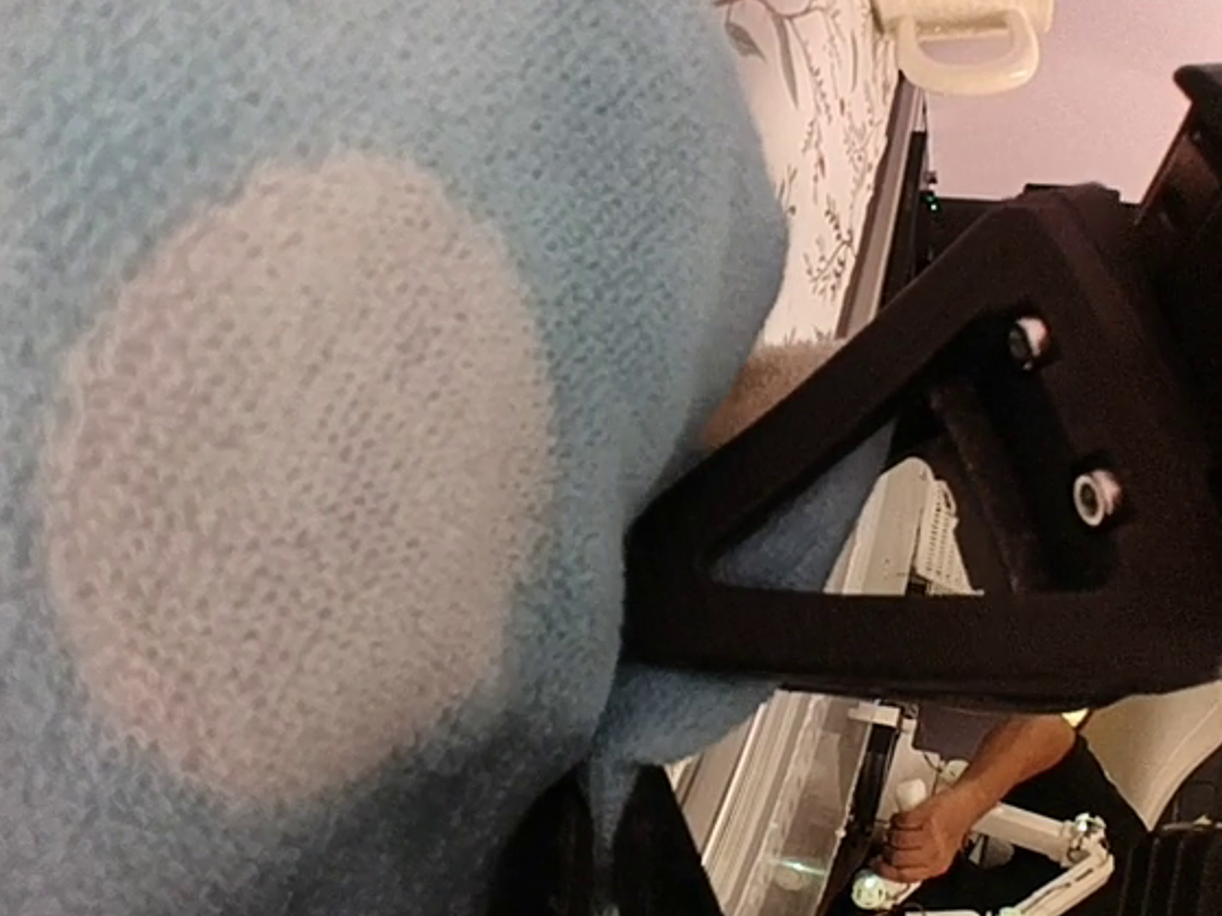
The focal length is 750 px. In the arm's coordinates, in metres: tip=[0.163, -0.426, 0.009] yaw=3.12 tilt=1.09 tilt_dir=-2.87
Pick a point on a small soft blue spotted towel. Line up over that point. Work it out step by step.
Small soft blue spotted towel: at (348, 230)
Spot straight below the gripper: (599, 794)
Offset right in the picture ~ -0.036 m
Offset up in the picture ~ 0.071 m
Picture right, in the arm's axes = (cos(yaw), sin(yaw)) = (cos(3.12), sin(3.12)) = (-1.000, 0.022)
Picture up, in the arm's axes = (-sin(yaw), cos(yaw)) = (-0.022, -1.000)
Move = offset right * picture right + offset up * picture up = -0.036 * (-1.000, 0.022) + 0.071 * (-0.022, -1.000) = (0.034, -0.072) m
Target = tip + move = (0.163, -0.426) + (0.034, -0.072) = (0.197, -0.498) m
Length of the move = sqrt(0.034**2 + (-0.072)**2) = 0.080 m
Lined up to begin with (within 0.02 m)? 0.080 >= 0.02, so no
